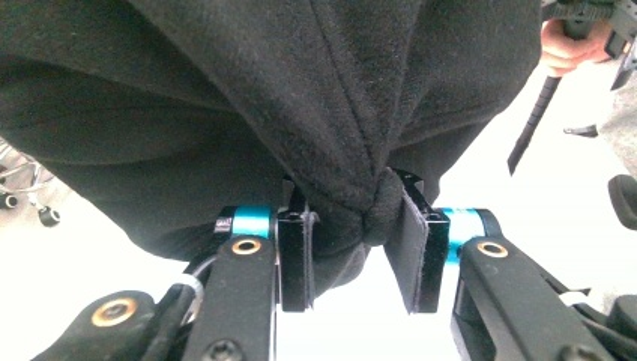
Measured in 3D, the distance from the point at [628, 160] to the point at [78, 277] is 55.4 inches.
From the camera's viewpoint, the farther of the point at [78, 277] and the point at [3, 172] is the point at [3, 172].
The point at [23, 194] is more remote from the camera than the point at [618, 30] by 39.3 inches.
The point at [625, 179] and the point at [23, 194] are 70.9 inches apart.
Measured point to point, the point at [618, 30] and the point at [3, 172] are 69.3 inches apart.
